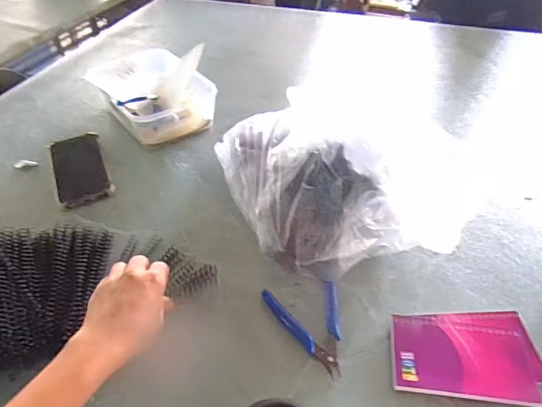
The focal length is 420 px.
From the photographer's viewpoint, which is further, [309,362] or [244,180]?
[244,180]

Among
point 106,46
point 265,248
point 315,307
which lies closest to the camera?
point 315,307

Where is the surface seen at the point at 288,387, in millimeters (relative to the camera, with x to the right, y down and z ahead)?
(17, 182, 414)

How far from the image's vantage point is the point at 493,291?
49.0 cm

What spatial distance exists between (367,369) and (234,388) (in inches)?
5.32

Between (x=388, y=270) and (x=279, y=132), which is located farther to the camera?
(x=279, y=132)

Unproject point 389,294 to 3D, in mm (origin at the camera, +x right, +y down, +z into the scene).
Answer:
(139, 106, 490)

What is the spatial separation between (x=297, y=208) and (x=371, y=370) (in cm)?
20.3

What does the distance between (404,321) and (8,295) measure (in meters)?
0.411

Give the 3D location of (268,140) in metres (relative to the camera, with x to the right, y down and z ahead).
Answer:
(-0.004, -0.091, 0.608)

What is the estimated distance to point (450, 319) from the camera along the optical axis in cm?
45.4

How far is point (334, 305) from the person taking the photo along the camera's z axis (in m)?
0.474

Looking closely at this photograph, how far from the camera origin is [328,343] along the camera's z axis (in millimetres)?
442

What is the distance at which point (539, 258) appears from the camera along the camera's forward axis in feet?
1.711

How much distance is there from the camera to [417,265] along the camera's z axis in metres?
0.519

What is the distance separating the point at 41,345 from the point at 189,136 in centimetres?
43.1

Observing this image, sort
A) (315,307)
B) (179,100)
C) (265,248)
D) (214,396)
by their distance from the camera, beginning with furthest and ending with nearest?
(179,100) > (265,248) > (315,307) > (214,396)

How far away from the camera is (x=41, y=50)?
152.9cm

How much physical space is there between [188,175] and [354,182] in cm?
27.8

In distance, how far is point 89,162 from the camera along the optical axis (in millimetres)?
667

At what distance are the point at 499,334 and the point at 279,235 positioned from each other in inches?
10.13

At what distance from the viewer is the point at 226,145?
654mm

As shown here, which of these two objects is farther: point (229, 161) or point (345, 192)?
point (229, 161)
